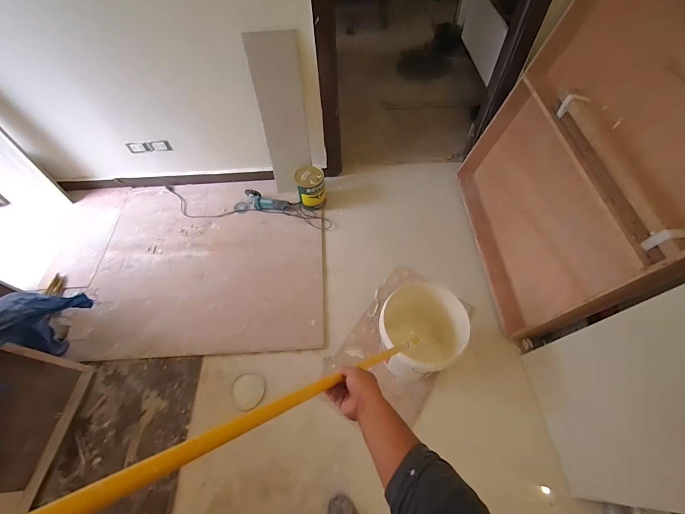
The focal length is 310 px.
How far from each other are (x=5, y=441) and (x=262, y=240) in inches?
46.56

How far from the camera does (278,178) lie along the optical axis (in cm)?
176.2

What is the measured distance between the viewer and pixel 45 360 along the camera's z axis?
1.17 meters

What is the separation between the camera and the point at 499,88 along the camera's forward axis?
5.108 feet

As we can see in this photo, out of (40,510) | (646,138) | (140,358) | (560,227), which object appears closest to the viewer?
(40,510)

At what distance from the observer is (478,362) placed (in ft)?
4.63

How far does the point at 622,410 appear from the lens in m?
0.98

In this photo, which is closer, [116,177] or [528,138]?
[528,138]

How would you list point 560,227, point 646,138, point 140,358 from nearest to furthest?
point 646,138 < point 560,227 < point 140,358

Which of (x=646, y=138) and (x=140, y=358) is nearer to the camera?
(x=646, y=138)

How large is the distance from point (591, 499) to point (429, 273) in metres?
0.97

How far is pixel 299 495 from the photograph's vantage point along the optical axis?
111.3cm

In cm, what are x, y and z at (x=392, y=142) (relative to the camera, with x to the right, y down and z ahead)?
(34.4, -78.1, 213.0)

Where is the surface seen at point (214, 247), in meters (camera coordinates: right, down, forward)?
(-0.689, -0.051, 1.681)

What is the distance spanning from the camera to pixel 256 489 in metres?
1.12

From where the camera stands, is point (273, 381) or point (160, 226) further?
point (160, 226)

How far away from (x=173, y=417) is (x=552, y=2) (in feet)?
7.50

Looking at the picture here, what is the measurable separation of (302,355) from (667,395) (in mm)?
1196

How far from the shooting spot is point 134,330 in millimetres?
1424

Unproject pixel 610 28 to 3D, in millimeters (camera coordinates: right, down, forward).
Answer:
(994, -848, 1155)

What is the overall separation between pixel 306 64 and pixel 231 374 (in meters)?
1.40

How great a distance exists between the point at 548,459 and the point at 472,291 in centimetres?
68.4

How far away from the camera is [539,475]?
1.18 meters
